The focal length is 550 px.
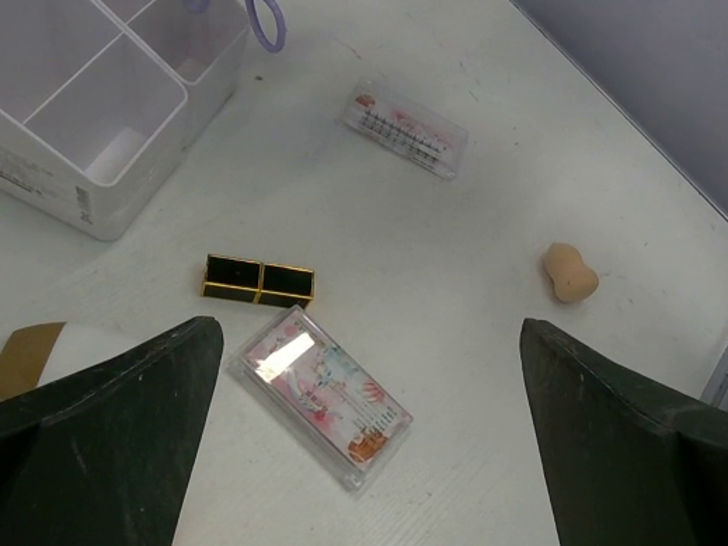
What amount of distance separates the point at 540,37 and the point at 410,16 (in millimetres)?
186

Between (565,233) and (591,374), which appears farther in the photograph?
(565,233)

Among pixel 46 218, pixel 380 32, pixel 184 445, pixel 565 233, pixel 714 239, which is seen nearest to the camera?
pixel 184 445

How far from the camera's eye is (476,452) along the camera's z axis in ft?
1.315

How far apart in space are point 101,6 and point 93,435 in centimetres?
32.8

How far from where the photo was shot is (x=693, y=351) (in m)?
0.524

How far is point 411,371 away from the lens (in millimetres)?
412

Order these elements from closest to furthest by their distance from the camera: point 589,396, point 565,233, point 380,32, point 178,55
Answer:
point 589,396 → point 178,55 → point 565,233 → point 380,32

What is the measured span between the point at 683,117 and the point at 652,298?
0.283 metres

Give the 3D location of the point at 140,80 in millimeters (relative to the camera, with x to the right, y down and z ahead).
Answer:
(-147, -127, 368)

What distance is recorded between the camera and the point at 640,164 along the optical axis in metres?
0.631

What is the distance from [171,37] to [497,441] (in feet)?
1.267

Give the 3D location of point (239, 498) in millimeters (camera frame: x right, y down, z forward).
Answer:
(-75, 136, 335)

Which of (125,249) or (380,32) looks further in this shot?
(380,32)

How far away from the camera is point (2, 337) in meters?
0.331

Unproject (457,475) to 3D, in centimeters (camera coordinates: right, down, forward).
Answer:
(6.7, 14.3, 38.8)

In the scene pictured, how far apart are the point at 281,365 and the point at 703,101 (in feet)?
2.004

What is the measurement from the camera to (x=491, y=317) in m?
0.459

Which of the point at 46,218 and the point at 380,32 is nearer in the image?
the point at 46,218

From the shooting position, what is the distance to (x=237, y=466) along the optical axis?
343mm

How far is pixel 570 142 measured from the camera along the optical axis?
0.603m

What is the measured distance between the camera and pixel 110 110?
37.8cm

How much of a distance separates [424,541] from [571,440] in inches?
11.52
